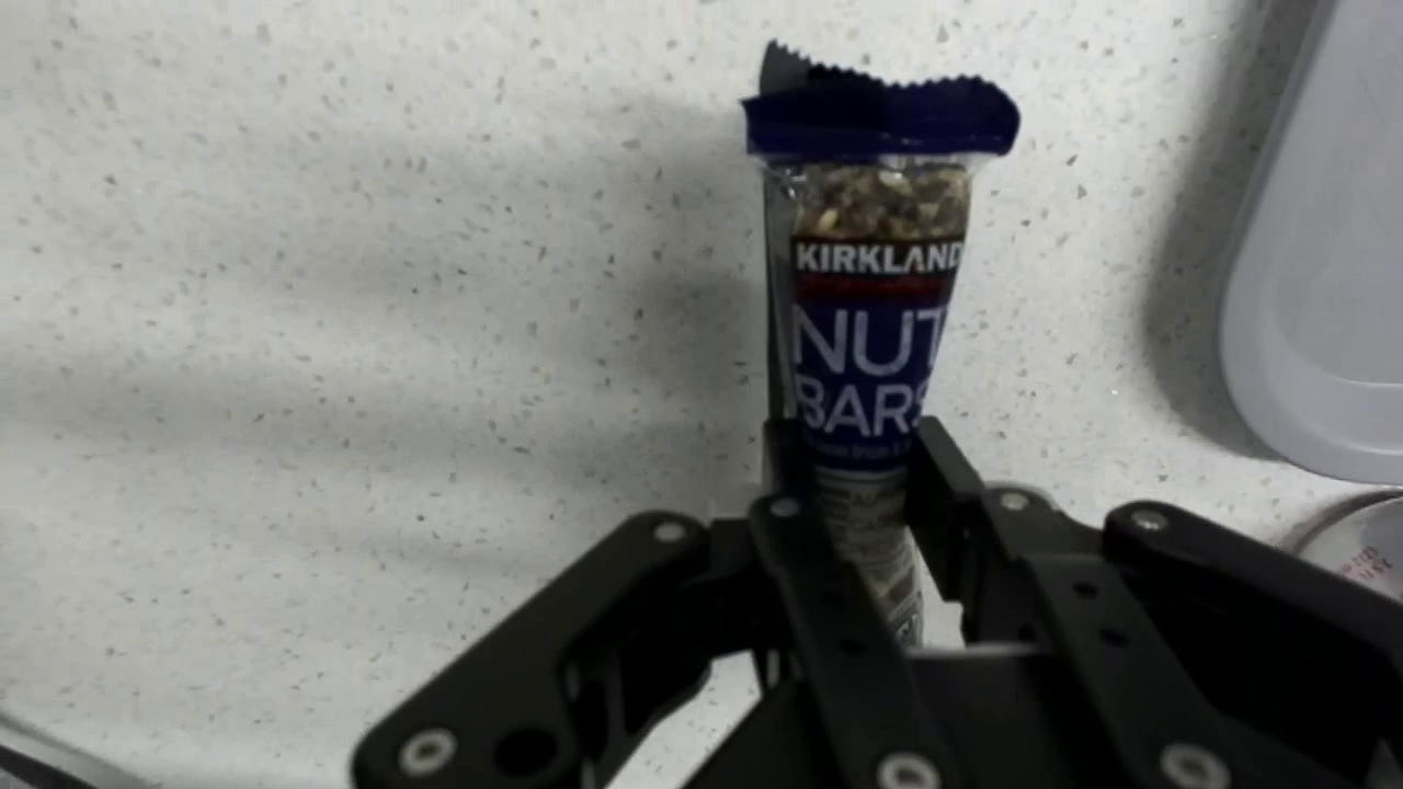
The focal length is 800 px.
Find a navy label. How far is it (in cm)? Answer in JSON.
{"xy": [874, 286], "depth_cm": 13.2}
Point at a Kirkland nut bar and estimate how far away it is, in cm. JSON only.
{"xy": [869, 146], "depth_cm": 12.3}
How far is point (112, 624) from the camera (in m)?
0.252
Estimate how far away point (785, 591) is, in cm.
9.9
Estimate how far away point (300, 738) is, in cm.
27.6
